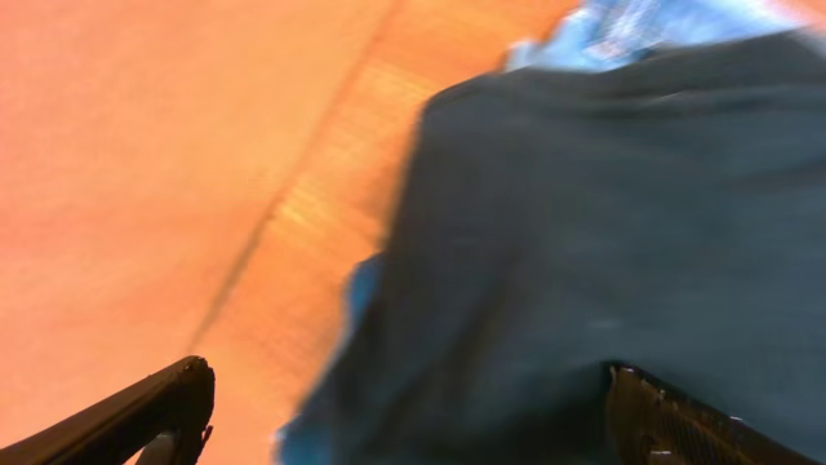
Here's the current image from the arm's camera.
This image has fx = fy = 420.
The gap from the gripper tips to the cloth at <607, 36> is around 17.8 centimeters.
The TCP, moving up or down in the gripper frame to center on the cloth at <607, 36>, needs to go 6.9 centimeters up.
